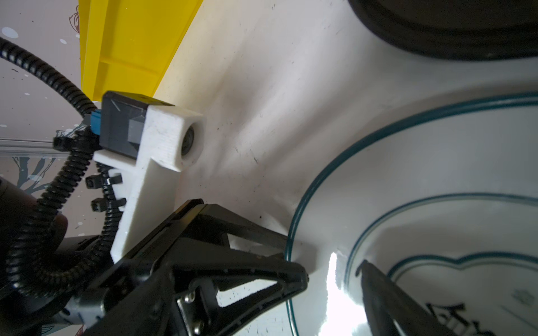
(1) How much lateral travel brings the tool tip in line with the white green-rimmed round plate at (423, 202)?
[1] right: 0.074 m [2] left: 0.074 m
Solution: 1
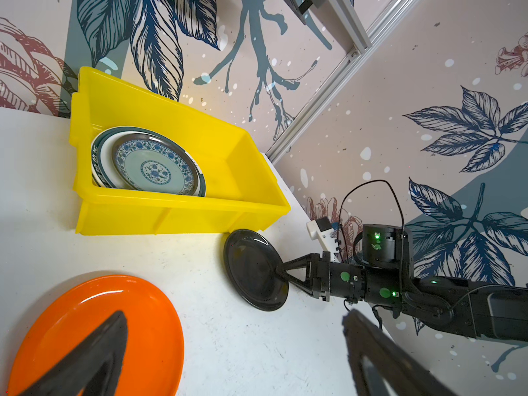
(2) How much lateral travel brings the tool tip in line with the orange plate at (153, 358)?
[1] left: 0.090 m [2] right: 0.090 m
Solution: 1
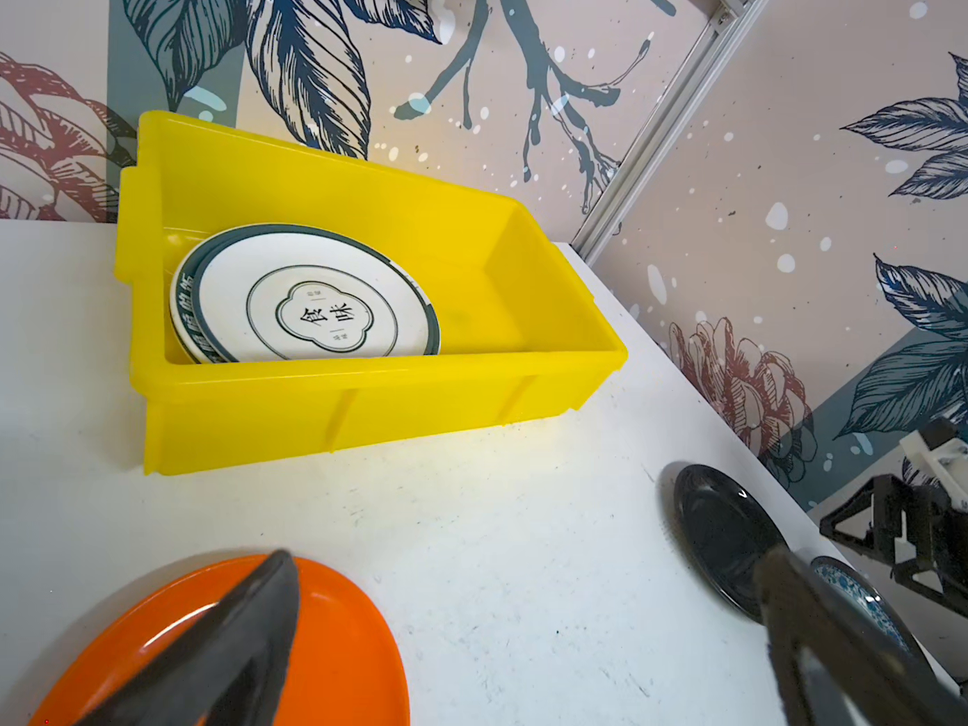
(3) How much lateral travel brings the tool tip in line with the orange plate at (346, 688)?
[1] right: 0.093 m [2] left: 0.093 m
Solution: 2
